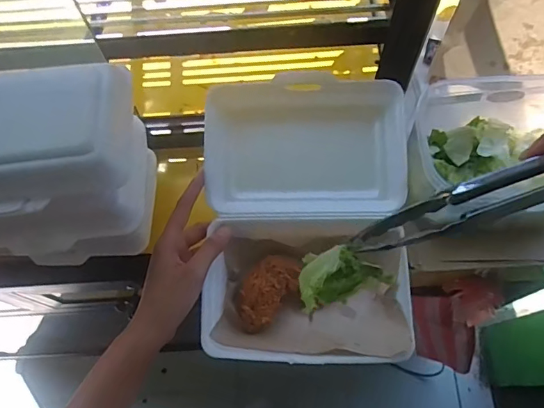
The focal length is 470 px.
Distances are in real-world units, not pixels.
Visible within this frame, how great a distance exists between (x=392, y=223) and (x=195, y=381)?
3.551 feet

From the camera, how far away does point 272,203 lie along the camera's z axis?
1.503 feet

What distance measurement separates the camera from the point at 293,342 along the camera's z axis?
0.42m

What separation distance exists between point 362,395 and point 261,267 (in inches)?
37.26

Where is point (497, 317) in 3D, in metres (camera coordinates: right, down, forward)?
(0.643, 0.322, 1.325)

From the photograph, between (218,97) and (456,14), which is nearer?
(218,97)

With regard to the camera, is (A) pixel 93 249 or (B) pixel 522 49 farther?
(B) pixel 522 49

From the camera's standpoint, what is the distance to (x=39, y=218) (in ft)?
1.36

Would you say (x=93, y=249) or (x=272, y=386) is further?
(x=272, y=386)

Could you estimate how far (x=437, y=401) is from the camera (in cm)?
123.0

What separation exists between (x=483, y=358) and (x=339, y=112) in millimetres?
1077

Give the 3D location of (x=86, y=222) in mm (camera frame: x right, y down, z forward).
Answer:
(-171, 17, 429)

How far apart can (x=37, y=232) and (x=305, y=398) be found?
1.00 m

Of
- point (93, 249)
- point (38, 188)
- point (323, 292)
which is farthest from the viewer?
point (93, 249)

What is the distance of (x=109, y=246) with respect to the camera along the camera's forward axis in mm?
505

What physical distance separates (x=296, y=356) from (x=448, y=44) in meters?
0.44

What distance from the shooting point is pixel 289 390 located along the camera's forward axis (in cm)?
124.0

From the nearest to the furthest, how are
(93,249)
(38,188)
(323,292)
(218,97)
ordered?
(323,292)
(38,188)
(218,97)
(93,249)

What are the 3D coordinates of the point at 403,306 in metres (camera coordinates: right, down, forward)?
(0.117, 0.091, 0.412)

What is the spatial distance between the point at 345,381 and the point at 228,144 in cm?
97.7

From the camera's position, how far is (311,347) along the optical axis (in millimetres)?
415

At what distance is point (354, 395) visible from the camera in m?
1.24

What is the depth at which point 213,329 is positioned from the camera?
0.41 metres
